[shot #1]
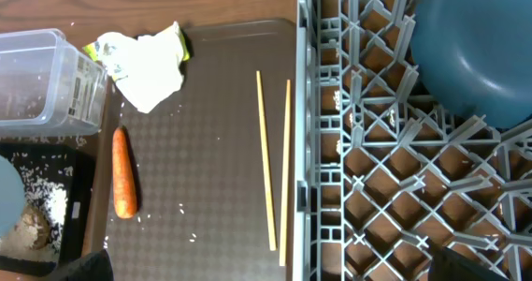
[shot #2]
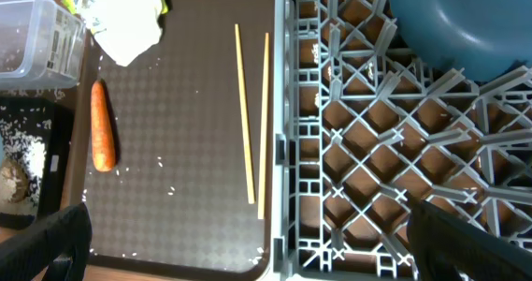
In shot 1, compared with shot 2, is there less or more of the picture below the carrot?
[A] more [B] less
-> B
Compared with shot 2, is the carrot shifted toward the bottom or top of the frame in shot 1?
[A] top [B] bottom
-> B
